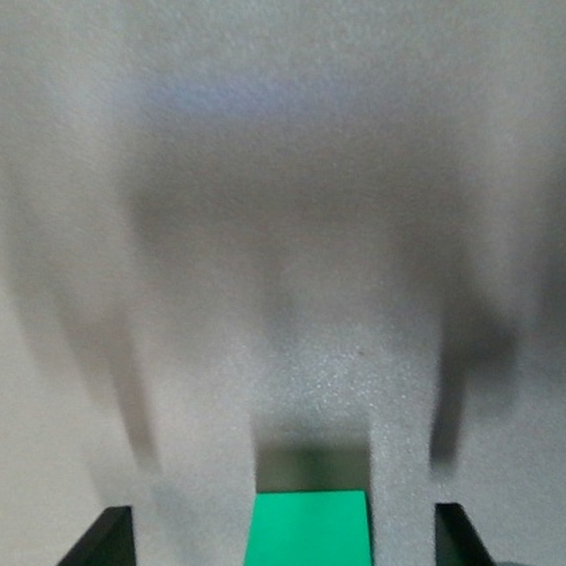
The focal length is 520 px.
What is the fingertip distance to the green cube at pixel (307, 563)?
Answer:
about 2.8 cm
